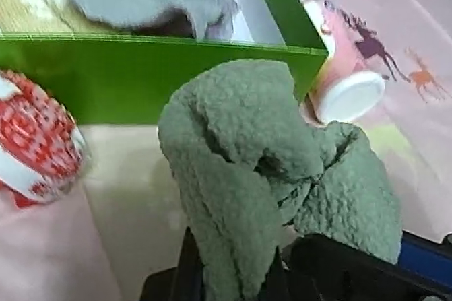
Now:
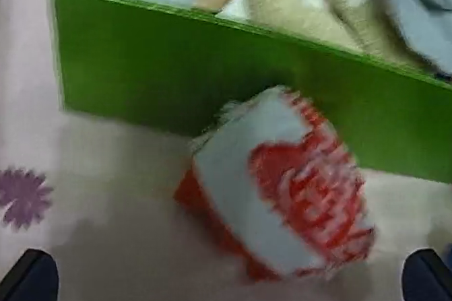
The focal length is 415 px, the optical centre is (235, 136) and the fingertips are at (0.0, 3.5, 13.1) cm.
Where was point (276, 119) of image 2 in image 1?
out of view
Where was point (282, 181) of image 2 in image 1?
out of view
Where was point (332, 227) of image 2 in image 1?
[35, 147]
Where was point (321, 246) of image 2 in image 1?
[33, 162]
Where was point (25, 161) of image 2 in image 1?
out of view
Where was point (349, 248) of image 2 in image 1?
[55, 162]
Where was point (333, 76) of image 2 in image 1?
[46, 56]
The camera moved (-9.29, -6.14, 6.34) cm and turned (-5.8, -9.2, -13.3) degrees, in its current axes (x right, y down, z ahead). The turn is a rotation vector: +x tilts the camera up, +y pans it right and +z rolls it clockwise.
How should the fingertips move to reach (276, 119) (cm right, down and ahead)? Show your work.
Match in image 1: out of view, so can't triangulate
Depth: about 12.9 cm
Right of the camera = (x - centre x) * depth / focal length = (276 - 235) * 12.9 / 415 = 1.3 cm
Down from the camera = (y - centre y) * depth / focal length = (119 - 136) * 12.9 / 415 = -0.5 cm
Offset = (right, down, depth) - fingertips = (1.3, -0.5, 12.9) - (0.0, 3.5, 13.1) = (1.3, -4.0, -0.2) cm
Between the fingers? no
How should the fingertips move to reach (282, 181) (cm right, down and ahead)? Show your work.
Match in image 1: out of view, so can't triangulate
Depth: about 12.4 cm
Right of the camera = (x - centre x) * depth / focal length = (282 - 235) * 12.4 / 415 = 1.4 cm
Down from the camera = (y - centre y) * depth / focal length = (181 - 136) * 12.4 / 415 = 1.3 cm
Offset = (right, down, depth) - fingertips = (1.4, 1.3, 12.4) - (0.0, 3.5, 13.1) = (1.4, -2.2, -0.7) cm
Between the fingers? no
